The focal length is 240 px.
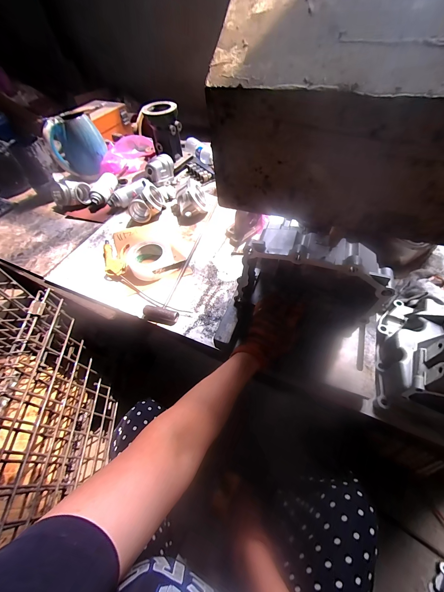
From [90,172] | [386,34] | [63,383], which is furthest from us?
[90,172]

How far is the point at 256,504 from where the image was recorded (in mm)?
459

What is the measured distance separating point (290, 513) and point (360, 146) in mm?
578

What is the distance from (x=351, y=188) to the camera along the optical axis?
0.206 m

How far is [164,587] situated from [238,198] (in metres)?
0.357

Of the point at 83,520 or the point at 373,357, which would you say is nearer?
the point at 83,520

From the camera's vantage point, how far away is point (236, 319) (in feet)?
1.590

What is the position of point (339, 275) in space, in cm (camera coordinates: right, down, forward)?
(21.4, -3.7, 43.9)

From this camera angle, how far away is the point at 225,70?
0.585 feet

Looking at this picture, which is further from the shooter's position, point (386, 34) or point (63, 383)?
point (63, 383)

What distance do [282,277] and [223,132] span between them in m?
0.332

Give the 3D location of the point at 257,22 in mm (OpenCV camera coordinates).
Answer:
(26, -202, 178)

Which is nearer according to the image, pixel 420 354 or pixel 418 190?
pixel 418 190

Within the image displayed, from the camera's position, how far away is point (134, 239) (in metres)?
0.758

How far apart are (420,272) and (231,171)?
0.582 metres

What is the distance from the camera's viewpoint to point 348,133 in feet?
0.568

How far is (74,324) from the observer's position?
0.687 meters

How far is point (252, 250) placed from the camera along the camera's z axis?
15.42 inches

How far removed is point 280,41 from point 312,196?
0.368 feet

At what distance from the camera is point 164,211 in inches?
33.29

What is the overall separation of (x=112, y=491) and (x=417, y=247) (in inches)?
27.08

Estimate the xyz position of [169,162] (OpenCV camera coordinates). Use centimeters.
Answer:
(-20.1, -51.1, 92.5)

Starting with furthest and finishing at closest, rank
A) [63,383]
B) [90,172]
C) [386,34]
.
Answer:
[90,172]
[63,383]
[386,34]
